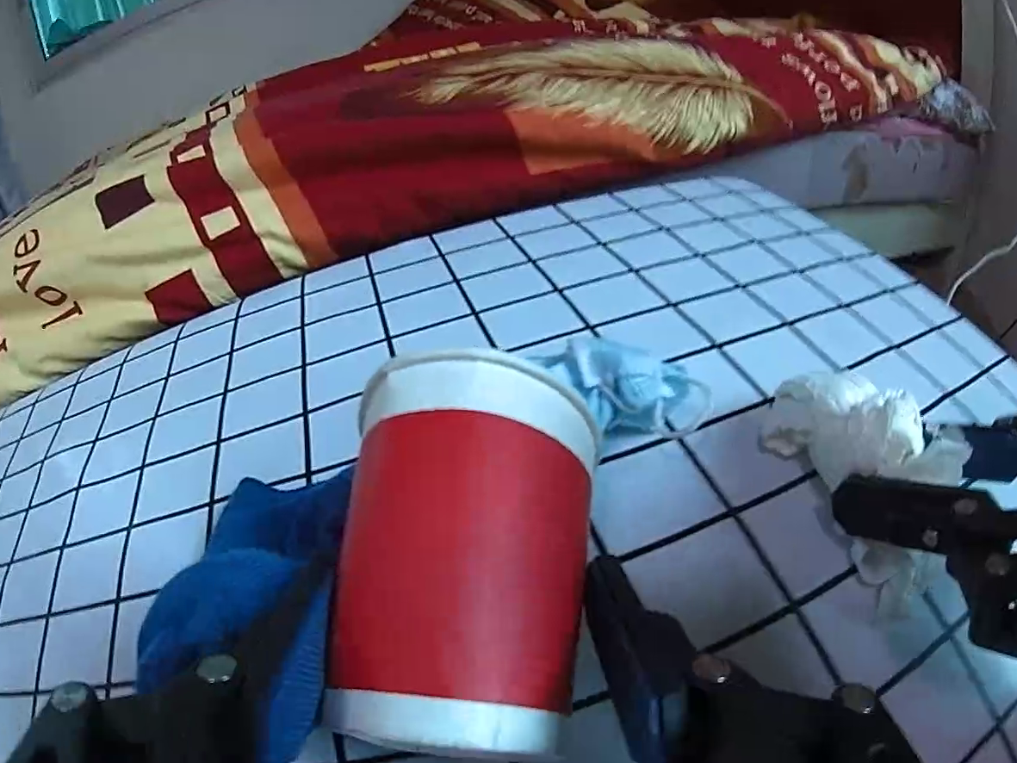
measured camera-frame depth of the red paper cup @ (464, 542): 0.094 metres
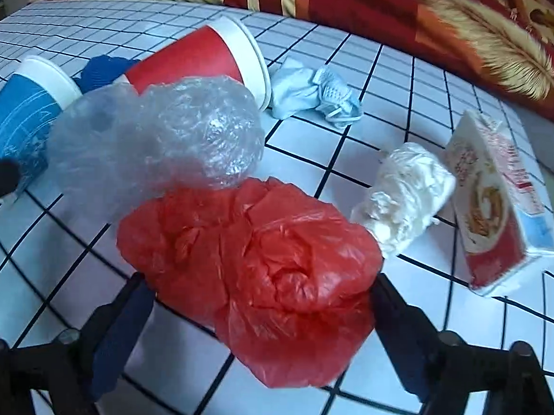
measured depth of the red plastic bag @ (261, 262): 0.086 metres
